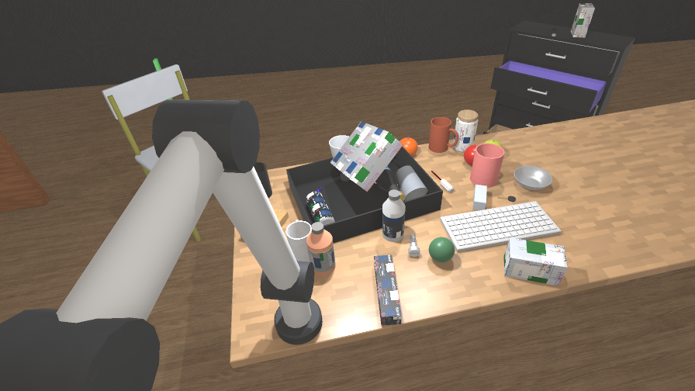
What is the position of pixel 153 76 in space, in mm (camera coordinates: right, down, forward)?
(-1055, -647, 2078)

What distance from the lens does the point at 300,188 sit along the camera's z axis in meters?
1.278

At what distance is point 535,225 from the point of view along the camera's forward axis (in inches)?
42.19

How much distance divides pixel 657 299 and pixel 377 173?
1.657 metres

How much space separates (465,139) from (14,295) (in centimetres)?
242.1

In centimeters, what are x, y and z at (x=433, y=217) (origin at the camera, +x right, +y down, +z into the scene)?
(25.8, 6.6, 114.2)

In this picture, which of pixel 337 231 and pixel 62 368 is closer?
pixel 62 368

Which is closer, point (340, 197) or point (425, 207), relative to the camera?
point (425, 207)

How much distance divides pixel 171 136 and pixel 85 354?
229 mm

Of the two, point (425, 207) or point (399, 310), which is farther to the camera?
point (425, 207)

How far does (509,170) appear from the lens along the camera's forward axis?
129.5 centimetres

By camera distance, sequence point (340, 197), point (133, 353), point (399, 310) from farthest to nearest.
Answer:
point (340, 197) → point (399, 310) → point (133, 353)

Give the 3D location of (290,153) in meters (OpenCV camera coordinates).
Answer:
(-0.438, -0.325, 2.938)

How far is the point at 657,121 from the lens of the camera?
1.473m

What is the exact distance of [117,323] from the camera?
0.938 feet

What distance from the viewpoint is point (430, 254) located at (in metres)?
0.992

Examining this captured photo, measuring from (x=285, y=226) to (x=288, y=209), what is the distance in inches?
3.12

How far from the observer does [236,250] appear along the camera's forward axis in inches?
42.74

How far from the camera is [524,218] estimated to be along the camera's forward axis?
109.7 centimetres

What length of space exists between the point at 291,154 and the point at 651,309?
2.325 m

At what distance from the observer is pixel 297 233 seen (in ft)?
3.423

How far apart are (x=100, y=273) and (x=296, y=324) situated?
58.5cm

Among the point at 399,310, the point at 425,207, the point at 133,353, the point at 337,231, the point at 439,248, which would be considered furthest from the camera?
the point at 425,207
